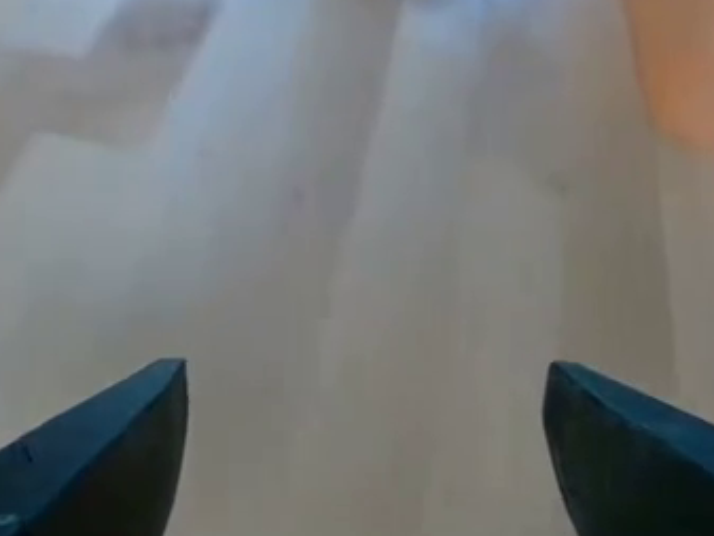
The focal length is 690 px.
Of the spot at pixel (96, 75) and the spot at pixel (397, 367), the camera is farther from the spot at pixel (96, 75).
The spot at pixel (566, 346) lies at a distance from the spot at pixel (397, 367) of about 7.2 cm.
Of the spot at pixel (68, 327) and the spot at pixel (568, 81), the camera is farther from the spot at pixel (568, 81).
